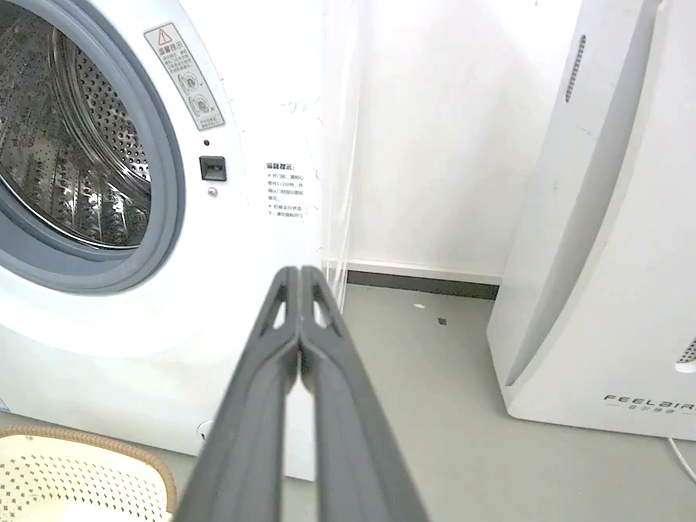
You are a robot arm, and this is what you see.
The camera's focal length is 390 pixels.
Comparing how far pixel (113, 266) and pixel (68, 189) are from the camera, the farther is pixel (68, 189).
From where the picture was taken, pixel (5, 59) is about 39.1 cm away.
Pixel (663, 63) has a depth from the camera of 39.1 cm.
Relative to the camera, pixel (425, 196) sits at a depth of 85.6 cm.
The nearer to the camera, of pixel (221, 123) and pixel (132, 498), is pixel (221, 123).
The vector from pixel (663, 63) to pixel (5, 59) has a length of 70.0 cm.
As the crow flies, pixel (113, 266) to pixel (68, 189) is 18.3 cm.
